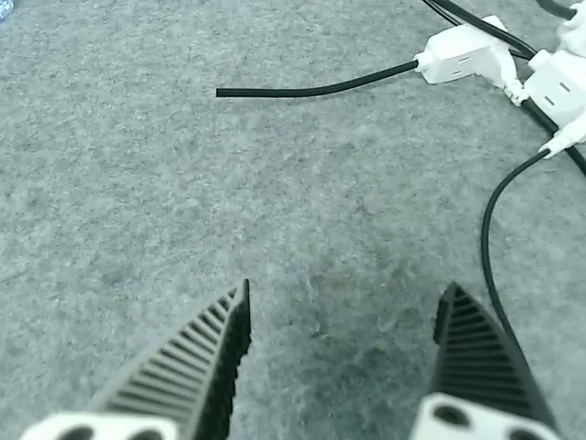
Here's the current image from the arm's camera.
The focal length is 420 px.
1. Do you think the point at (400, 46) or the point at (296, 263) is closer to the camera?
point at (296, 263)
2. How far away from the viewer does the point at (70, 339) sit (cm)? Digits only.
18.1
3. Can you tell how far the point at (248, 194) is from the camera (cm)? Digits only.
20.5
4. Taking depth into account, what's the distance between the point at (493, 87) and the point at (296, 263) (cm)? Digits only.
14.7
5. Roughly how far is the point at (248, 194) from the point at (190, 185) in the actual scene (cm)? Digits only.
2.9
